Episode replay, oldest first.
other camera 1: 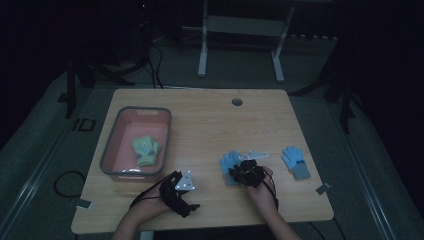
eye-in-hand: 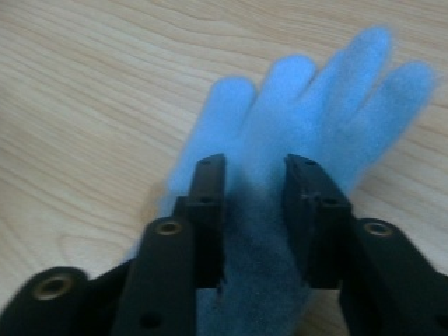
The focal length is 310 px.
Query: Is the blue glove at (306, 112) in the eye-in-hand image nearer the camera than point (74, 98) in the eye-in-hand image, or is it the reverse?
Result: Closer: the blue glove at (306, 112) in the eye-in-hand image
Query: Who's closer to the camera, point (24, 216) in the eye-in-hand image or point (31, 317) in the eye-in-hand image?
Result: Point (31, 317) in the eye-in-hand image is in front.
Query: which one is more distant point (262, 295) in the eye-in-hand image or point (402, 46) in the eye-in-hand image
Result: I think point (402, 46) in the eye-in-hand image.
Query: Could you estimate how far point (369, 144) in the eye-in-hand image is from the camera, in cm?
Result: I'd say 9.9 cm.
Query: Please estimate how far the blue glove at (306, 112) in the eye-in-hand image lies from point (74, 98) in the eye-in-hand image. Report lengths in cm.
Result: The distance is about 11.2 cm.
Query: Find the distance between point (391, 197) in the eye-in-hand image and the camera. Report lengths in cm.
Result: Estimated at 11.2 cm.
